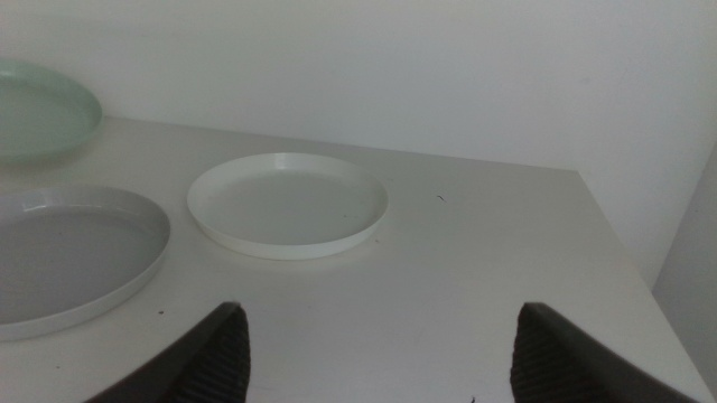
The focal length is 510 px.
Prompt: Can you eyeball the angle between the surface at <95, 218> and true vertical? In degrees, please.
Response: 89

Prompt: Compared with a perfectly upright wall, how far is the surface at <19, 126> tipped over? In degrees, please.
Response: 77

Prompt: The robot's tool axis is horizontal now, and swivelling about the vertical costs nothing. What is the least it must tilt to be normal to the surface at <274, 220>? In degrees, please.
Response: 89

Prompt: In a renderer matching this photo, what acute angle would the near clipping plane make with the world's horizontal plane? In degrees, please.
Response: 61

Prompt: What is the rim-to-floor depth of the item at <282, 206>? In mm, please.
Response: 15

